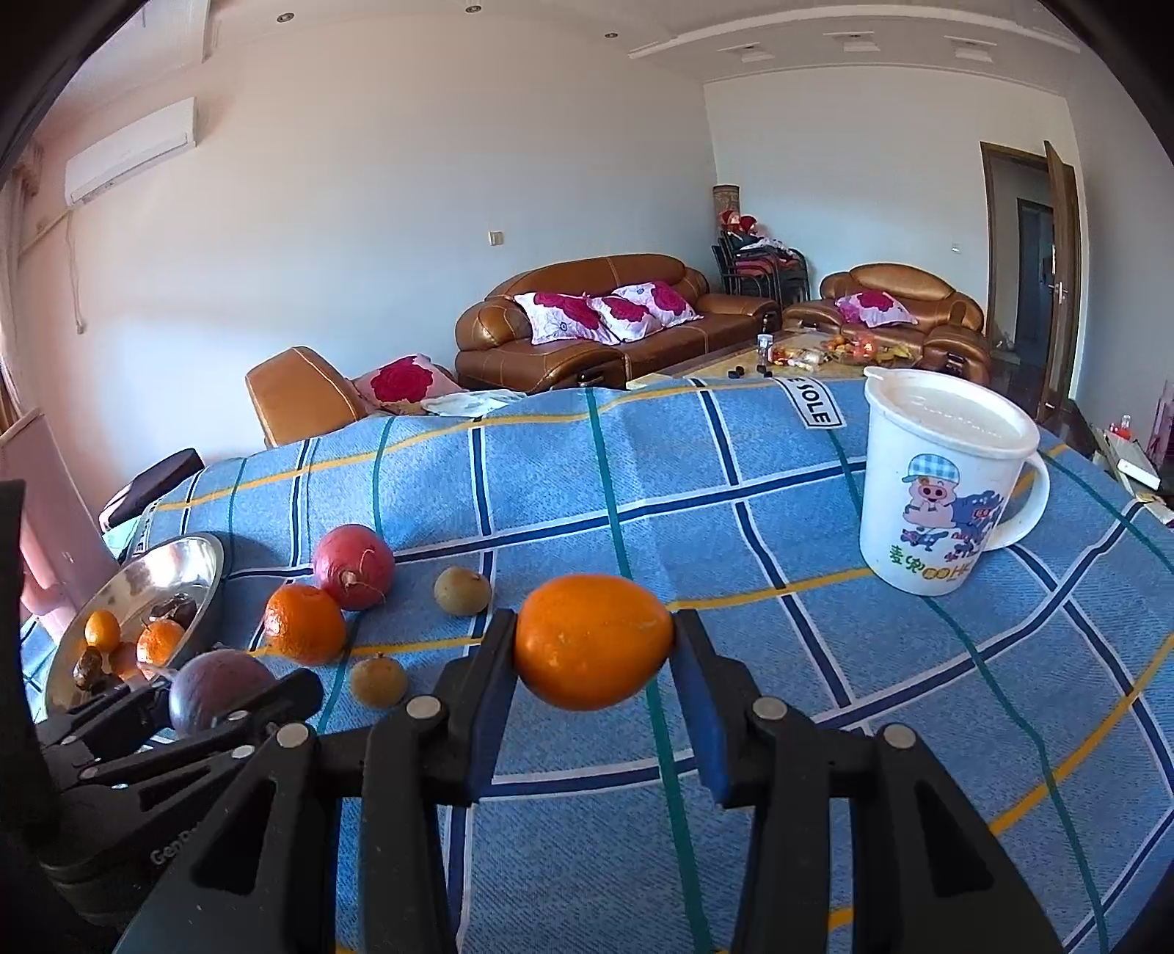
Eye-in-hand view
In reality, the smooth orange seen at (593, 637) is 0.037m wide.
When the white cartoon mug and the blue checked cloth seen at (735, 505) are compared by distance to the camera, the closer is the white cartoon mug.
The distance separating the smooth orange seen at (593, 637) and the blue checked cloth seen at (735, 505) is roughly 0.188m.
